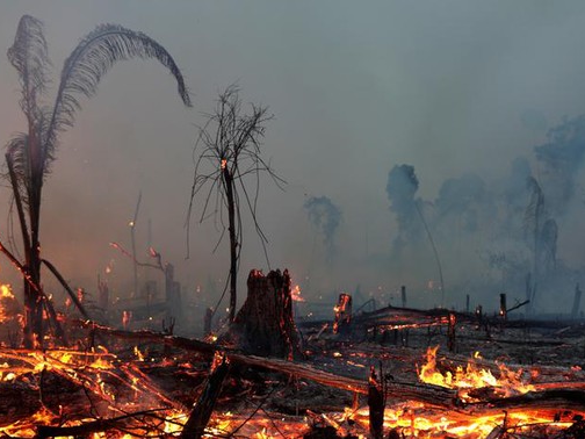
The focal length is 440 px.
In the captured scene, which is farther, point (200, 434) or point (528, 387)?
point (528, 387)

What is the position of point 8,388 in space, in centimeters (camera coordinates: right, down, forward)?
(-335, 200, 504)

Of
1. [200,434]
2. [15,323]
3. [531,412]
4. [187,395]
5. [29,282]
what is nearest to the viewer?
[200,434]

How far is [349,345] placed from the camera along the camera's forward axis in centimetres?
1553

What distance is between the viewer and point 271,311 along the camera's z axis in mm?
10714

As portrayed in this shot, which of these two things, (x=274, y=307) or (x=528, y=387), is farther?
(x=274, y=307)

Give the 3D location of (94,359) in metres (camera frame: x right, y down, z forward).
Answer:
(-3.96, 2.80, 8.58)

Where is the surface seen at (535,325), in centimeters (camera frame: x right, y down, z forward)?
(1502, 658, 2744)

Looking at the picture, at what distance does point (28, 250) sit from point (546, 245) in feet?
266

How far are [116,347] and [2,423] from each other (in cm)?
1669

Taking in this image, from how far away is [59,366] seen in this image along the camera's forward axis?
18.4 feet

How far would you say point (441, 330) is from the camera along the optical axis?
96.5 feet

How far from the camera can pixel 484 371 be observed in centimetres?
781

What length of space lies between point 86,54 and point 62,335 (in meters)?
7.37

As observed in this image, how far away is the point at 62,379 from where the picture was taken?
5.57m

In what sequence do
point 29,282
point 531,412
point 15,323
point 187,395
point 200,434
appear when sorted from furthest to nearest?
point 15,323 → point 29,282 → point 187,395 → point 531,412 → point 200,434

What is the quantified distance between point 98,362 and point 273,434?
3.12m

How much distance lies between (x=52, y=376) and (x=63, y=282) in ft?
20.6

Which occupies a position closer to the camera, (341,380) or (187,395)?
(341,380)

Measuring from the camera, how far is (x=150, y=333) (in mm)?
7454

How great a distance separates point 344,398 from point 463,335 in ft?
58.4

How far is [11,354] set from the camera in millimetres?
5944

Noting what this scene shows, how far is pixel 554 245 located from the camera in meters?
74.8
